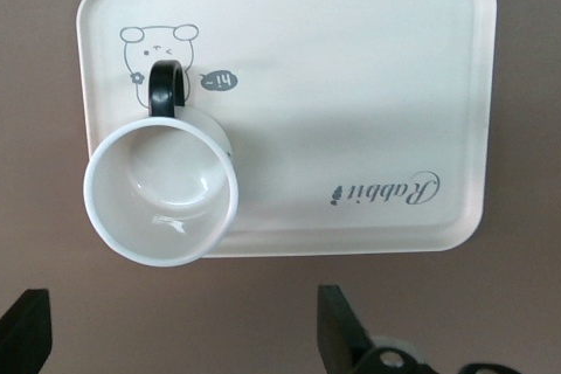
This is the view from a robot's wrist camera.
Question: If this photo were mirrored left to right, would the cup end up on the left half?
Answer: no

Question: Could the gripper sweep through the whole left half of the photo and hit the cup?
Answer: yes

